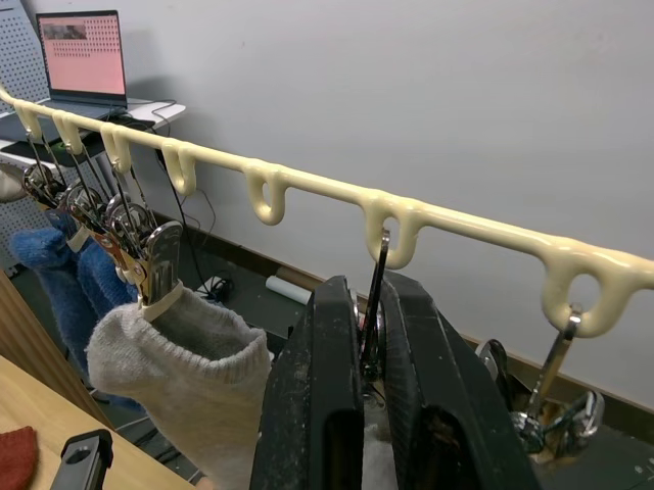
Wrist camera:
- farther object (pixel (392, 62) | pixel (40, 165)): pixel (392, 62)
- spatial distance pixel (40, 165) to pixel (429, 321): 22.0 cm
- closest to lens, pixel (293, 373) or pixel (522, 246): pixel (293, 373)
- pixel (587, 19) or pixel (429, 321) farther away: pixel (587, 19)
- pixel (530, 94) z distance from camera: 66.4 cm
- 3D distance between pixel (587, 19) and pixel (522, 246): 67.1 cm
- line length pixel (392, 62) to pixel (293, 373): 78.8 cm
